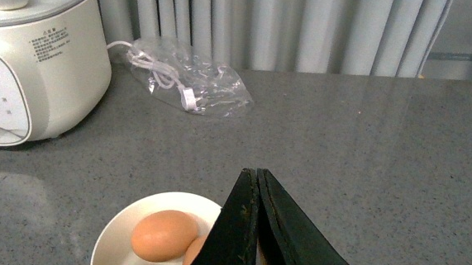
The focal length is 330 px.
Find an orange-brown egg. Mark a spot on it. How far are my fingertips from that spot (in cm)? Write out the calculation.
Where the fingertips would meet: at (246, 178), depth ≈ 10.0 cm
Orange-brown egg: at (163, 236), depth ≈ 27.5 cm
Ahead = object depth - fingertip depth = 27.5 - 10.0 = 17.5 cm
Right of the fingertips ≈ -5.6 cm
Down from the fingertips ≈ 8.8 cm
Distance = √(ahead² + right² + down²) = √(17.5² + (-5.6)² + 8.8²) = 20.4 cm
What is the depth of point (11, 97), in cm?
35.7
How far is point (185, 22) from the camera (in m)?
0.620
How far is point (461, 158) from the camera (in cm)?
42.8
